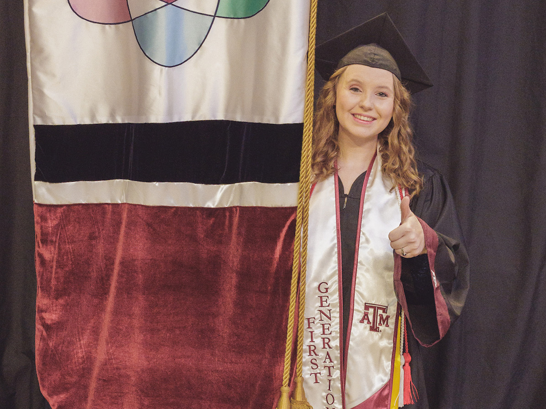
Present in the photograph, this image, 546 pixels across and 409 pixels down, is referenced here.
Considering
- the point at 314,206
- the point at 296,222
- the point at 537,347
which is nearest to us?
the point at 296,222

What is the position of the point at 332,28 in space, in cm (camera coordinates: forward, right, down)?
(215, 23, -68)

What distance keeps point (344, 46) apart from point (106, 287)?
3.27 feet

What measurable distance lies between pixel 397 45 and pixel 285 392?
41.4 inches

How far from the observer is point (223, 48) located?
1.38 m

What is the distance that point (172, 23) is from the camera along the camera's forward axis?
1.41 meters

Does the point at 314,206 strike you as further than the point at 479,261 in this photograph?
No

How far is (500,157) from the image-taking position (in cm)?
202

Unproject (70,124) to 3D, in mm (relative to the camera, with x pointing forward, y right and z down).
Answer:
(1486, -533, -212)

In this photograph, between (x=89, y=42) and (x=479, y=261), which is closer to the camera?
(x=89, y=42)

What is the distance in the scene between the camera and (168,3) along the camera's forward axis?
1420mm

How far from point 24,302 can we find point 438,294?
1.63m

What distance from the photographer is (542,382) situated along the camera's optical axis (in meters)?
1.98

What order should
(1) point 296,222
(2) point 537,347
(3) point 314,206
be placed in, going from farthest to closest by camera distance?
(2) point 537,347 → (3) point 314,206 → (1) point 296,222

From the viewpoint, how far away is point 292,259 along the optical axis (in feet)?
4.40

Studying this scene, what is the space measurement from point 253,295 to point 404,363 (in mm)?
550

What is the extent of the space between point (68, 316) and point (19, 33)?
1.30 m

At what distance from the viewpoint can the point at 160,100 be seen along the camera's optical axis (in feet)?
4.72

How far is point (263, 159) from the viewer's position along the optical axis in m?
1.36

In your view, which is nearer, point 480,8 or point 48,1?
point 48,1

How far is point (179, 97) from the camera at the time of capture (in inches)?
56.2

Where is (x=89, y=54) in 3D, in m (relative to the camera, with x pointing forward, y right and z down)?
(1.46, -0.48, -0.39)

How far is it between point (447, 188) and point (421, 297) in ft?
1.28
